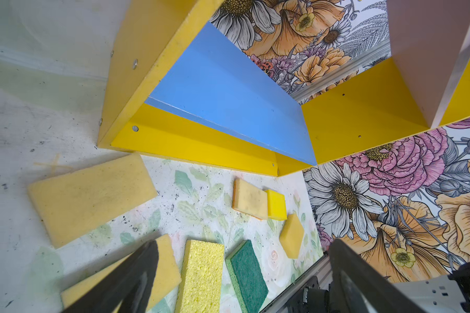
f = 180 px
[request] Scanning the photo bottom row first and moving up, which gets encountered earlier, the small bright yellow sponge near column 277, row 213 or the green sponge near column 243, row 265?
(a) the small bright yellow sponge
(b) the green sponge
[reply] b
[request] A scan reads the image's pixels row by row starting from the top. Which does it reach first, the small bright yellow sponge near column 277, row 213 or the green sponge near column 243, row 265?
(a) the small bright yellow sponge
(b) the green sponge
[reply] a
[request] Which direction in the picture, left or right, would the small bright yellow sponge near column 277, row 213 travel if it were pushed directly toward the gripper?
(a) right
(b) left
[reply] b
